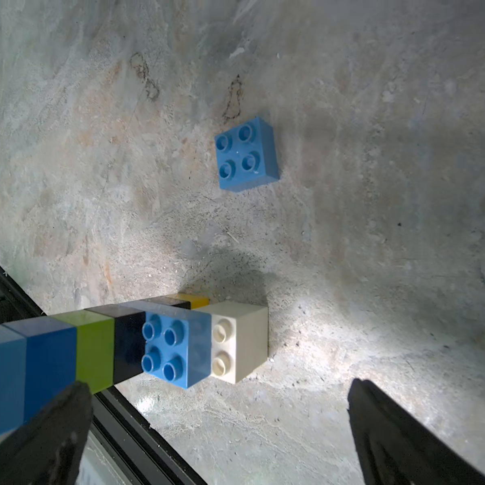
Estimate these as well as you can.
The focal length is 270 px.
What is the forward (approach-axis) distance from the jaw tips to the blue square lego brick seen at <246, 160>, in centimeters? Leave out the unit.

9.3

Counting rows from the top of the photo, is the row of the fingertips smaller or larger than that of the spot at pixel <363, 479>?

smaller

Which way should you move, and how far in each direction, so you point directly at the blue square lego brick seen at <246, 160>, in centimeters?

1.7 right, then 5.6 up

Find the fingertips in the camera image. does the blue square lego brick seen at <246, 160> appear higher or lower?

higher

